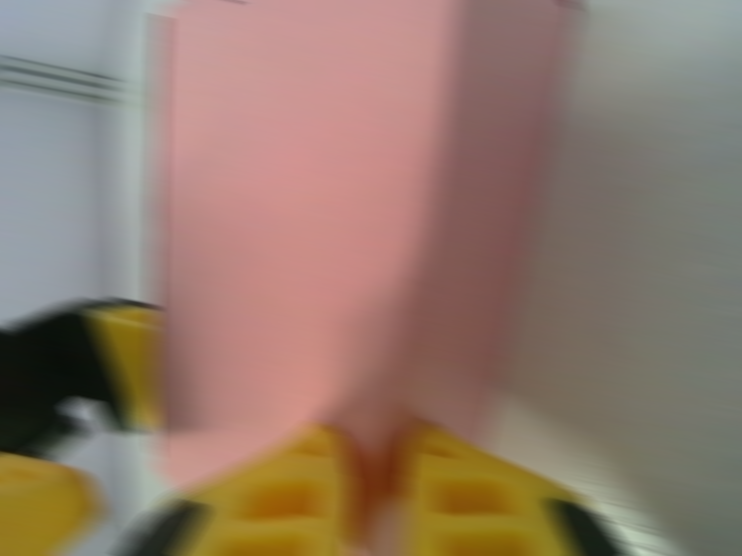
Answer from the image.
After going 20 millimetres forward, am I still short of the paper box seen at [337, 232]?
No

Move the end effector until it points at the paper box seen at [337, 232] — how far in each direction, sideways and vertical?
7 millimetres to the left, 44 millimetres up

